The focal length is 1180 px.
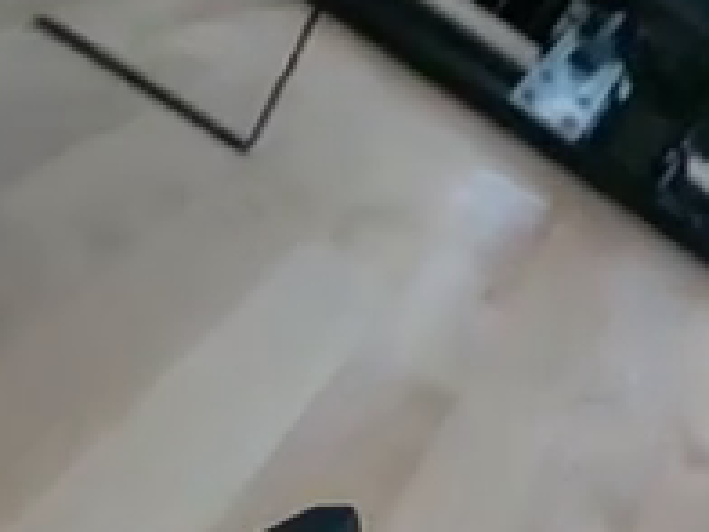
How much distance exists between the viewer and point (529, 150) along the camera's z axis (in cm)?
74.6

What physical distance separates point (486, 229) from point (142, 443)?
0.275 metres

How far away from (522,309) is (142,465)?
23.9 cm

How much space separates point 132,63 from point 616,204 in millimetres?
305

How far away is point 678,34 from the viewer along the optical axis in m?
0.706

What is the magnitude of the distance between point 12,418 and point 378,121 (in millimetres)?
332

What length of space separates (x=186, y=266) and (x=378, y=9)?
33.4cm

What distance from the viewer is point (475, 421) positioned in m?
0.499

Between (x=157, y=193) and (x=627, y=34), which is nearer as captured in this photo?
(x=157, y=193)

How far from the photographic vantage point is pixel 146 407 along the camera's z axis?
0.429 m

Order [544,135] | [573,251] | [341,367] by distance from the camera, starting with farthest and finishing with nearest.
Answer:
1. [544,135]
2. [573,251]
3. [341,367]

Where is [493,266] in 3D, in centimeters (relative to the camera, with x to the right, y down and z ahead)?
(7.3, 0.0, 61.3)

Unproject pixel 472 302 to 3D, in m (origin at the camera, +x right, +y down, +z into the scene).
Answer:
(0.058, 0.018, 0.572)

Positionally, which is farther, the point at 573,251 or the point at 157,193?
the point at 573,251

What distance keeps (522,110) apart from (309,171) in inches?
8.01

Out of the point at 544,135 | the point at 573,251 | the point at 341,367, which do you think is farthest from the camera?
the point at 544,135

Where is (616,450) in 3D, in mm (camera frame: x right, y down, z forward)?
(120, 85, 527)

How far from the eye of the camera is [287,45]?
2.308 feet

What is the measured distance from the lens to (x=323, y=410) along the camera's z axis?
1.523 ft

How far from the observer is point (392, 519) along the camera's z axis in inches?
16.95

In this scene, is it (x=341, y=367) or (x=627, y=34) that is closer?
(x=341, y=367)

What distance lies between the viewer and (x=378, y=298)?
542 mm

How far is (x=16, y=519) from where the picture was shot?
0.370 meters
